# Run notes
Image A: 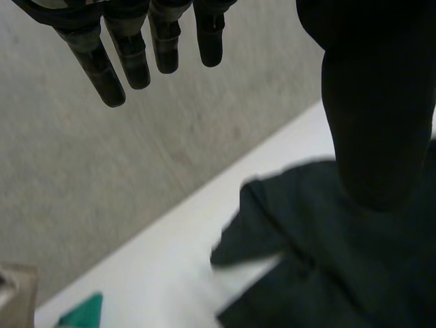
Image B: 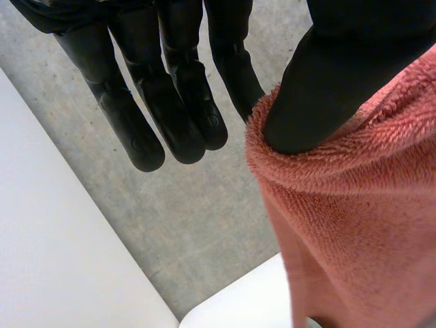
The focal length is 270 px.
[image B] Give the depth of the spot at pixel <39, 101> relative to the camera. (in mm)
roughly 688 mm
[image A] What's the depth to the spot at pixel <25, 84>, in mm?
roughly 543 mm
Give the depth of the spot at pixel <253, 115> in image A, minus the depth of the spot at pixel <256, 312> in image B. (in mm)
259 mm
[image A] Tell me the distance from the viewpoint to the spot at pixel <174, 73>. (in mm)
roughly 679 mm
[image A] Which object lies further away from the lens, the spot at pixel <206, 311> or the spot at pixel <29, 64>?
the spot at pixel <29, 64>
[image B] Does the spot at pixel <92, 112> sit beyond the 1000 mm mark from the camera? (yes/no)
no
